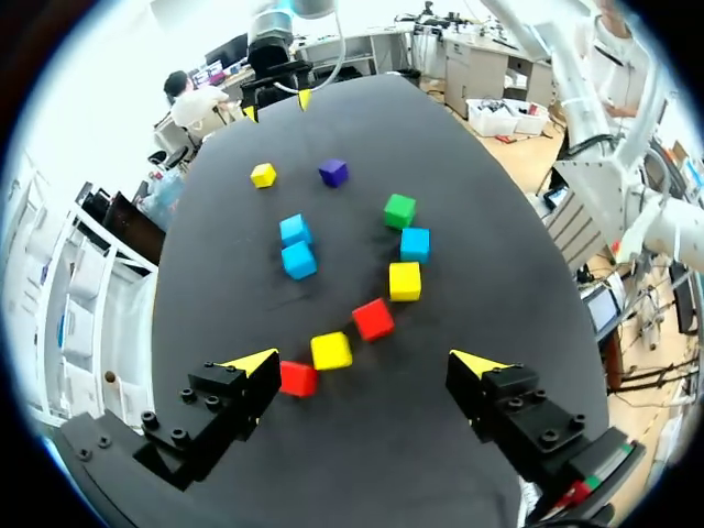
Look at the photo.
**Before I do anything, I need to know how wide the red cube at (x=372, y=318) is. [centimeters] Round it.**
Roughly 3 cm

